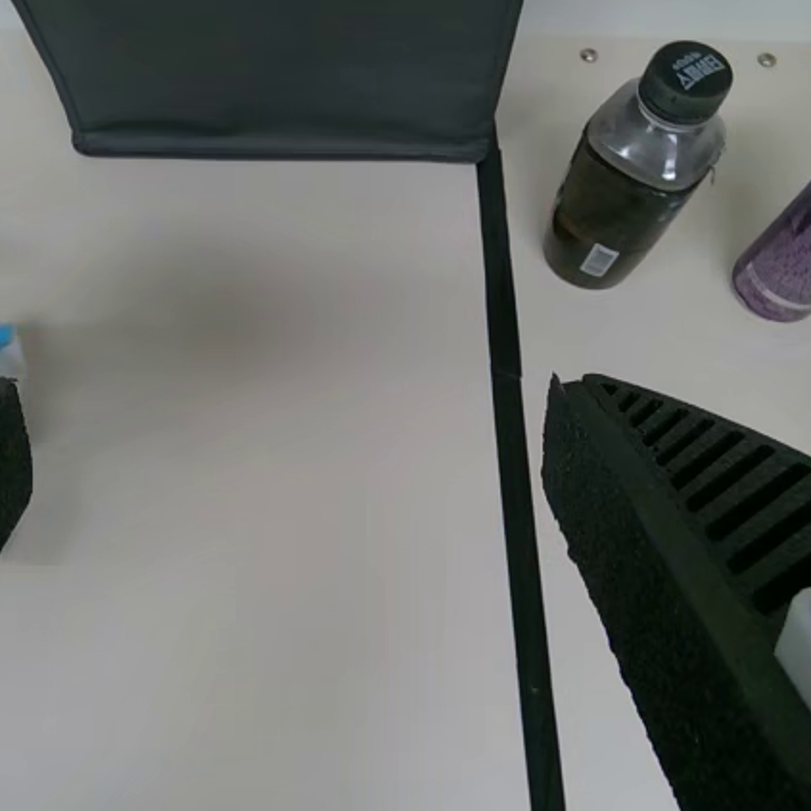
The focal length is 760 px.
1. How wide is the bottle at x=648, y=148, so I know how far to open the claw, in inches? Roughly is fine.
3 inches.
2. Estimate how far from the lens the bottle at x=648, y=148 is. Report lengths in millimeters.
385 millimeters.
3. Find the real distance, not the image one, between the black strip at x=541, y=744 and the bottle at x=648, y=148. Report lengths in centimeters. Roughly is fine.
31 centimeters.
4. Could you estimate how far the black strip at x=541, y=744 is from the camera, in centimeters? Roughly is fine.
39 centimeters.
